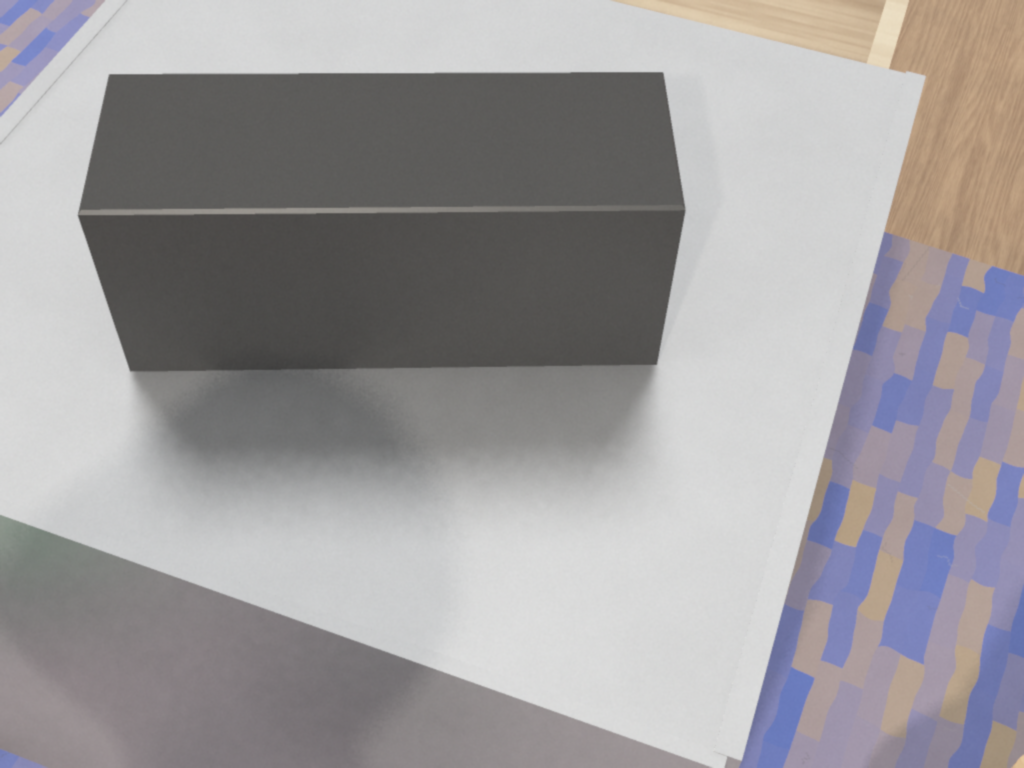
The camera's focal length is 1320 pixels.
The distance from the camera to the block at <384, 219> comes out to 0.307 metres.
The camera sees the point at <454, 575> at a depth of 0.316 metres.
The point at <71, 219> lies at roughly 0.382 metres from the camera.
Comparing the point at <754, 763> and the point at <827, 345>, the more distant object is the point at <754, 763>.
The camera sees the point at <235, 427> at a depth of 0.340 metres.
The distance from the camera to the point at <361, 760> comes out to 0.367 metres.
